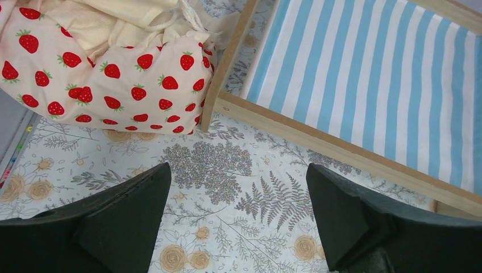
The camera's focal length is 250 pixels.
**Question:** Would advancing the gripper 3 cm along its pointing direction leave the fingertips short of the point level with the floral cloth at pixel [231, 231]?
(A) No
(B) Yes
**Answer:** (B) Yes

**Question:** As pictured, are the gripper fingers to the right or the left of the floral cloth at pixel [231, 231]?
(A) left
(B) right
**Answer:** (B) right

